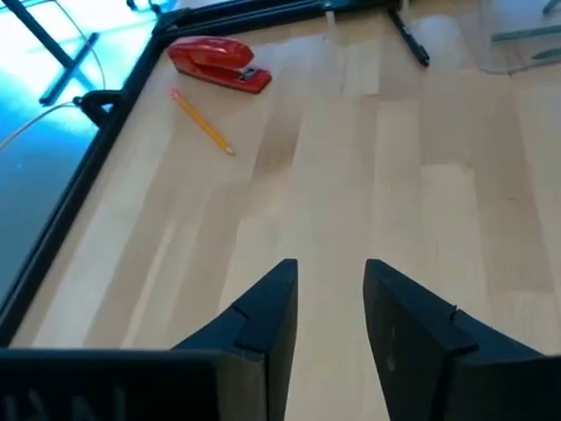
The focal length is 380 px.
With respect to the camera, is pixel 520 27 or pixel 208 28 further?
pixel 208 28

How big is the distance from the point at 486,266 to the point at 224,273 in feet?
0.78

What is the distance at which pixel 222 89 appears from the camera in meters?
0.56

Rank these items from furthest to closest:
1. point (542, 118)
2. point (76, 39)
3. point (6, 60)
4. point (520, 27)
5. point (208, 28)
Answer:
point (6, 60) → point (76, 39) → point (208, 28) → point (520, 27) → point (542, 118)

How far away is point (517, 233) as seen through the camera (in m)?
0.31

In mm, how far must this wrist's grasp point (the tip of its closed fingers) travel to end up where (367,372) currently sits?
215

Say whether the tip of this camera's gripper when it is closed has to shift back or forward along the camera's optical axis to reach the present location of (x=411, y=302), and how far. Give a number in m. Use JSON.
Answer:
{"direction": "back", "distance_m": 0.034}

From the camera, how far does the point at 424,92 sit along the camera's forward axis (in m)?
0.43

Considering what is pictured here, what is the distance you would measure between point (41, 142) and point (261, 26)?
7.861 ft

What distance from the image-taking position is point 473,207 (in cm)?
33.2

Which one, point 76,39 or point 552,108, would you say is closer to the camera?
point 552,108

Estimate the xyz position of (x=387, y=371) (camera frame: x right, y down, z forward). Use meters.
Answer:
(0.025, 0.037, 0.085)

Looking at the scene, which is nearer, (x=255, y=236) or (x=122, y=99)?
(x=255, y=236)

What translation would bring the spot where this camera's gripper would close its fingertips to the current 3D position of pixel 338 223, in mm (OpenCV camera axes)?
(42, -7, 261)

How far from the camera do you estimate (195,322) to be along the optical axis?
362 millimetres

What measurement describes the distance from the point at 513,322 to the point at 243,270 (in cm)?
23.6

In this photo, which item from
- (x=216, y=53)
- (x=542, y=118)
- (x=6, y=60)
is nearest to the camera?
(x=542, y=118)

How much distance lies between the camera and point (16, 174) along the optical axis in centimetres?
236.0

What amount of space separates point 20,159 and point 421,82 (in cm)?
270.6

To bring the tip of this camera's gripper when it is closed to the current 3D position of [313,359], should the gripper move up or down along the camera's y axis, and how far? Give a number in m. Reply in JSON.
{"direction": "down", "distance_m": 0.102}

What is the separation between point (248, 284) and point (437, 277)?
0.566 ft

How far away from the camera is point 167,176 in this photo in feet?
1.62

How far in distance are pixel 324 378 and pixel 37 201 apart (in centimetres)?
230.6

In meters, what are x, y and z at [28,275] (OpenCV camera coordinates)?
(-0.293, 0.076, 0.450)

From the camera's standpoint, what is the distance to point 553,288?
10.87 inches

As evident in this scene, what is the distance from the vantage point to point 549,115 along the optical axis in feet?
1.17

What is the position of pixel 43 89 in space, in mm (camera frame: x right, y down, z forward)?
(-1737, -889, 2850)
